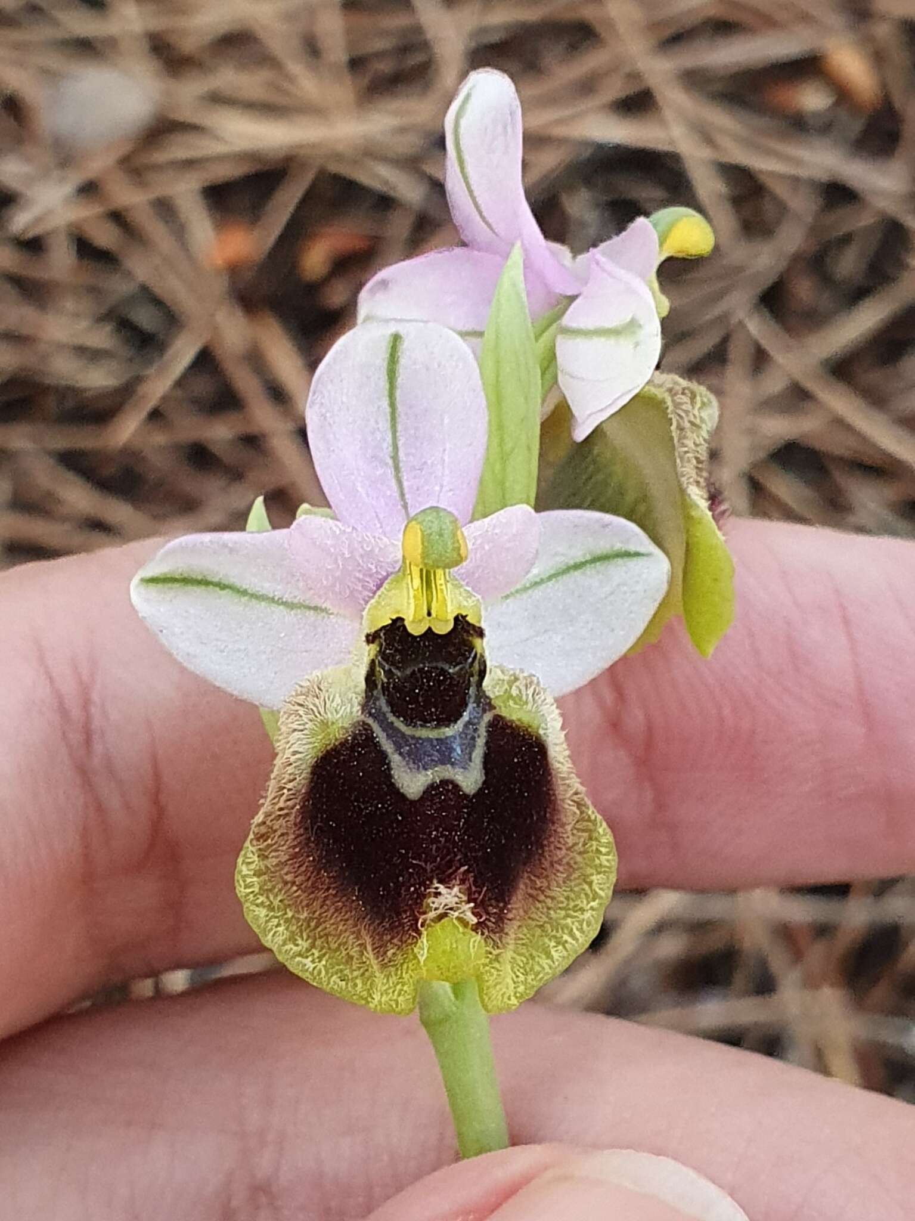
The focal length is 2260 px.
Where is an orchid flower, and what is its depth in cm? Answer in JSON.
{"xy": [415, 688], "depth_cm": 8.2}
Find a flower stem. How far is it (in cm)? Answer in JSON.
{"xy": [465, 1063], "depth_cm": 8.3}
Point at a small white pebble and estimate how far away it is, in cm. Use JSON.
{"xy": [98, 108], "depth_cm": 14.7}
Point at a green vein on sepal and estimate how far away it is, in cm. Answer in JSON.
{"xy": [233, 590], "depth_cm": 8.0}
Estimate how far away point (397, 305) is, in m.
0.086
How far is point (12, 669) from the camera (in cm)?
10.0
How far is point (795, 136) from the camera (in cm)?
15.1
